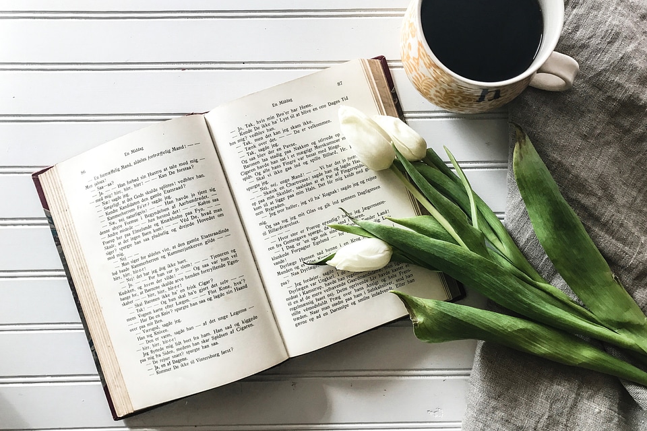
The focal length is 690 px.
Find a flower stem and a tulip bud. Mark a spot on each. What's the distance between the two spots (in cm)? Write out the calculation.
Flower stem: pixel (428, 206), depth ≈ 45.5 cm
Tulip bud: pixel (362, 255), depth ≈ 45.2 cm
Offset across the image ≈ 5.4 cm
Depth offset = 45.5 - 45.2 = 0.3 cm
Total distance = √(offset across the image² + depth offset²) = √(5.4² + 0.3²) = 5.4 cm
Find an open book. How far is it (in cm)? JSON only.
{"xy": [226, 237], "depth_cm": 47.5}
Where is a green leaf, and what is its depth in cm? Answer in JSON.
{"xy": [486, 214], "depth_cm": 45.8}
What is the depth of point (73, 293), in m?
0.482
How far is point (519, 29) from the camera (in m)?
0.439
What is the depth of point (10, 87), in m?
0.506
